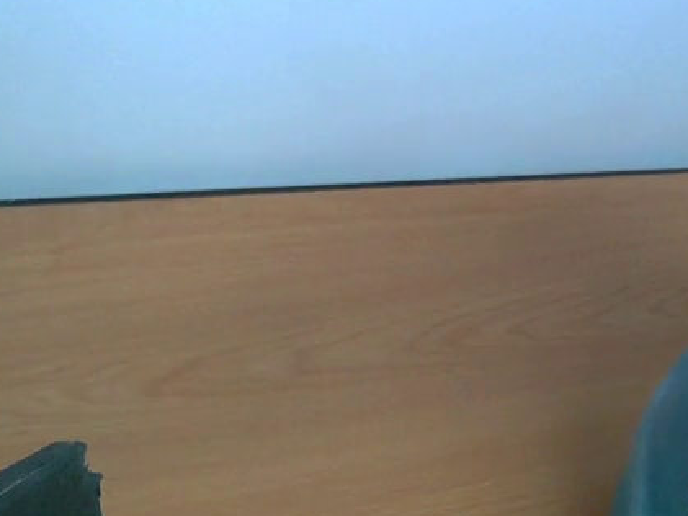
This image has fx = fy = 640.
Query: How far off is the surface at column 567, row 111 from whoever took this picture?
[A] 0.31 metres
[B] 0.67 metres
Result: B
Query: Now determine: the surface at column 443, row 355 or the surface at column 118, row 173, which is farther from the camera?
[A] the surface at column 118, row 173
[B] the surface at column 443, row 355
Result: A
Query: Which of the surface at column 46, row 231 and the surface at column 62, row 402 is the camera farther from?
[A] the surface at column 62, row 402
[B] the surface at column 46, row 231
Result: B
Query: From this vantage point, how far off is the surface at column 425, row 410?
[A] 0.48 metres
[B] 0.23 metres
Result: A
